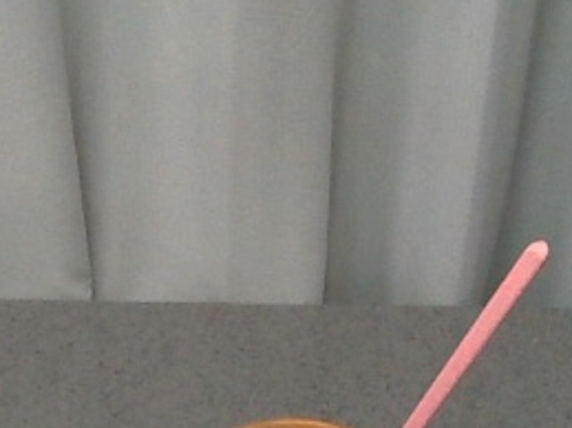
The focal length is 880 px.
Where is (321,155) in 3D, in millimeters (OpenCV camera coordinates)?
(23, -39, 612)

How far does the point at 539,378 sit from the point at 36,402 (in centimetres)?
32.4

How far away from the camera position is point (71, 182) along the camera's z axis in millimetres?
604

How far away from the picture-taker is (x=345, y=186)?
656 millimetres

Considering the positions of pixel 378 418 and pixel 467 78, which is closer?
pixel 378 418

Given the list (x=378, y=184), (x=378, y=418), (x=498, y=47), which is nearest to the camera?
(x=378, y=418)

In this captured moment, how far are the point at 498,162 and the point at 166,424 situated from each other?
29.3 centimetres

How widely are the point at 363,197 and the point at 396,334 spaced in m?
0.10

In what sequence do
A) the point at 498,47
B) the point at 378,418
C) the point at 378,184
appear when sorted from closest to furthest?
the point at 378,418 → the point at 498,47 → the point at 378,184

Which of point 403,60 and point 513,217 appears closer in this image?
point 403,60

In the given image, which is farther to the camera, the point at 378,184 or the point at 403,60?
the point at 378,184

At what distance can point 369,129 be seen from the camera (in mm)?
630

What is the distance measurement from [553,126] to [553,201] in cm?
5.8

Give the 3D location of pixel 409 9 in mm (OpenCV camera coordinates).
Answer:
(79, -131, 584)

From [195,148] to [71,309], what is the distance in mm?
149

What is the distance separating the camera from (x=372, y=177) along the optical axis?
0.65 metres

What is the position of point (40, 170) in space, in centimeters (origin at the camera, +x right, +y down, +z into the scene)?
(-16.6, -2.9, 58.9)

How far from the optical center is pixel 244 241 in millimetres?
620

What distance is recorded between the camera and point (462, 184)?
618 millimetres

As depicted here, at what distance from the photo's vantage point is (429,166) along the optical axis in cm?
62.2

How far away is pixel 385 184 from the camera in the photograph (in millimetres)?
643

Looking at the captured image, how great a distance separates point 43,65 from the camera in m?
0.56

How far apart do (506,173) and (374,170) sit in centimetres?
9.4
